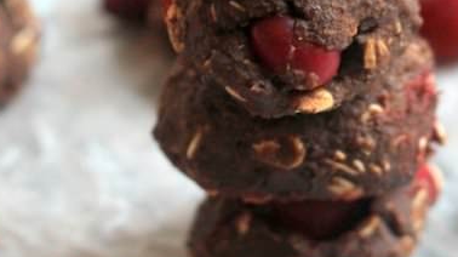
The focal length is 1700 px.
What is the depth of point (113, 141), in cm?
33.6
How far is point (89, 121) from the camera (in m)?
0.341
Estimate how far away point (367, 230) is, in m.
0.285
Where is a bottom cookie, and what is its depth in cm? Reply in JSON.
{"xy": [308, 250], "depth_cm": 28.3}
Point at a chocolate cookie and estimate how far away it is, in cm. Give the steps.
Pixel: (302, 141)
Opposite edges: (159, 143), (440, 129)
Apparent size = sqrt((440 - 159)^2 + (143 - 129)^2) = 281 px
Physical size: about 4.5 cm
Distance from the camera = focal length * physical size / apparent size = 1700 * 4.5 / 281 = 27.2 cm
